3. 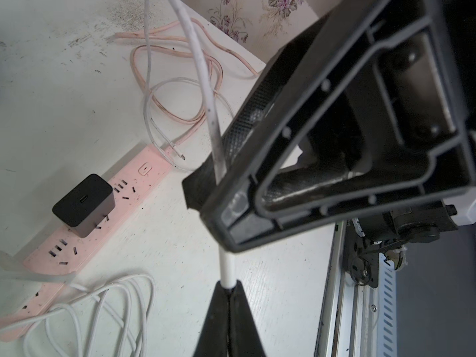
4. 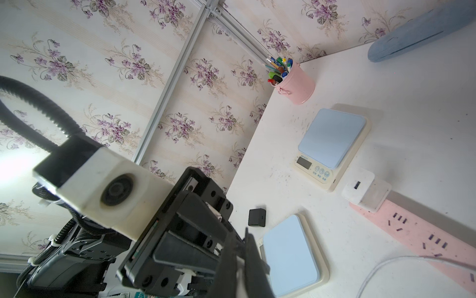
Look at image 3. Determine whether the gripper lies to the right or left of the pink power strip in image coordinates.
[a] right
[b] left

a

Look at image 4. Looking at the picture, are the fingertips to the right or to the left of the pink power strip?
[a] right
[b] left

b

